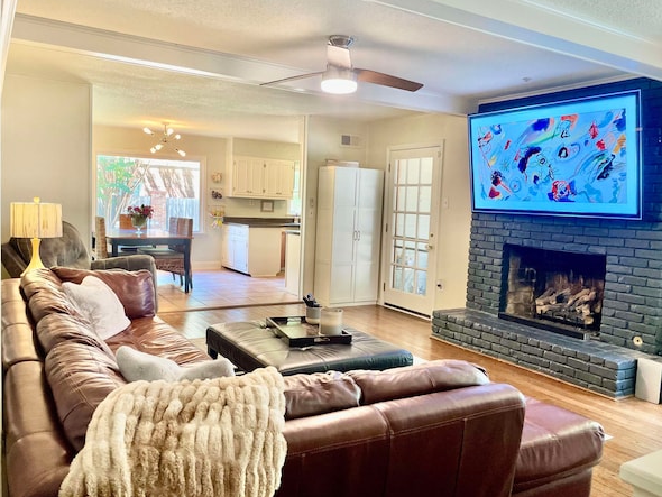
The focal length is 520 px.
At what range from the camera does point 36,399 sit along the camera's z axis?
4.64 feet

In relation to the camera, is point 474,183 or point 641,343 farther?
point 474,183

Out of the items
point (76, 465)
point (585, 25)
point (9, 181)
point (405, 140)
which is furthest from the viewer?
point (405, 140)

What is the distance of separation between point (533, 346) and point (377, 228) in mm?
2983

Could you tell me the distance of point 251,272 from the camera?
883 cm

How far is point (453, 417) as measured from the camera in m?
1.65

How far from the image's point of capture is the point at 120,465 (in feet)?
3.60

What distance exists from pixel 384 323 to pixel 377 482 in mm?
4416

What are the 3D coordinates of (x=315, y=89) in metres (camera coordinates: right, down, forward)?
(-0.13, -1.39, 4.55)

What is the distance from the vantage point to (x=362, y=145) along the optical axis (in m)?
7.10

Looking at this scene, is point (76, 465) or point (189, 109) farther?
point (189, 109)

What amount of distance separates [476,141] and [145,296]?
130 inches

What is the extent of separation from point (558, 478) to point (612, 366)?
2.03m

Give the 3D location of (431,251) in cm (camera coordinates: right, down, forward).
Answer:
(118, 4, 618)

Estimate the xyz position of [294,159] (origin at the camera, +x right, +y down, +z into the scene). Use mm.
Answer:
(-688, -1670, 9830)

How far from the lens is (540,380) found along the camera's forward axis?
13.6ft

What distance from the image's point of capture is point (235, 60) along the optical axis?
4.17 m

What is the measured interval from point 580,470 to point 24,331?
7.74 ft

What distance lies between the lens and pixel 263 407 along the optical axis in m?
1.31

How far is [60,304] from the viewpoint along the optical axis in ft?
7.98

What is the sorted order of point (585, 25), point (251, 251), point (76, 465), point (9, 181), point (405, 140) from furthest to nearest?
point (251, 251) > point (405, 140) > point (9, 181) > point (585, 25) > point (76, 465)

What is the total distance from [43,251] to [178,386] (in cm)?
376

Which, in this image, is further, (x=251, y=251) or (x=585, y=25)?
(x=251, y=251)
